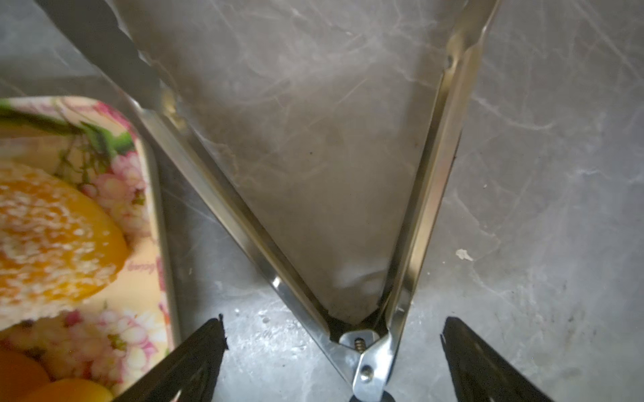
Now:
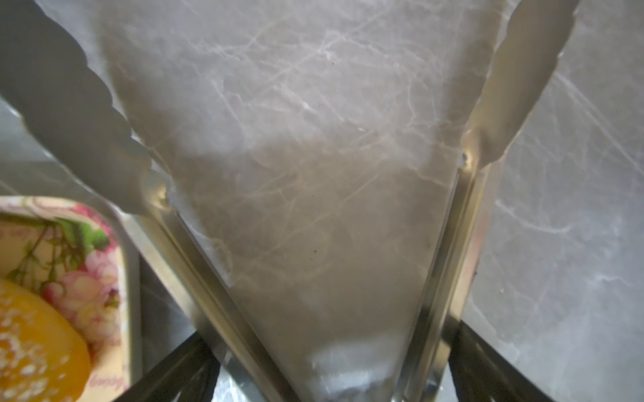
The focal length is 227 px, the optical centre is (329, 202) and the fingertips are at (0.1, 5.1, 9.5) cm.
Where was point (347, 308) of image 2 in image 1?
[343, 205]
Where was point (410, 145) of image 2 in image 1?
[397, 47]
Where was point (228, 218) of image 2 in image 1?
[231, 124]
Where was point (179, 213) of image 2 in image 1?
[188, 122]
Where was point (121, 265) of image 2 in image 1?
[141, 154]
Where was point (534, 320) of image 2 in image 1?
[515, 212]
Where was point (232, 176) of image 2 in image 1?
[232, 85]
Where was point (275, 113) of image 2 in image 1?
[266, 21]
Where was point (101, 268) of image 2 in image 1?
[125, 171]
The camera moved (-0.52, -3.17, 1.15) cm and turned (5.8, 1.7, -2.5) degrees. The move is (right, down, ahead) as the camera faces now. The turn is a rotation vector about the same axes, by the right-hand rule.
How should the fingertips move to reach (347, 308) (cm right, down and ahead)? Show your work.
In image 1: (343, 205)
Lens distortion: small, but non-square pixels can throw off triangulation
Depth by eye ≈ 10.0 cm
Right of the camera ≈ 0.8 cm
Down from the camera ≈ 4.4 cm
Offset = (right, down, depth) − fingertips = (0.8, 4.4, 10.0) − (0.1, 5.1, 9.5) = (0.7, -0.7, 0.5) cm
Would closing now pinch that exact spot? maybe
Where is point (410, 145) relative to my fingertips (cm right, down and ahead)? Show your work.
In image 1: (397, 47)
Lens distortion: small, but non-square pixels can throw off triangulation
Depth by eye ≈ 10.4 cm
Right of the camera ≈ 3.7 cm
Down from the camera ≈ -2.4 cm
Offset = (right, down, depth) − fingertips = (3.7, -2.4, 10.4) − (0.1, 5.1, 9.5) = (3.6, -7.5, 0.9) cm
Would closing now pinch that exact spot? no
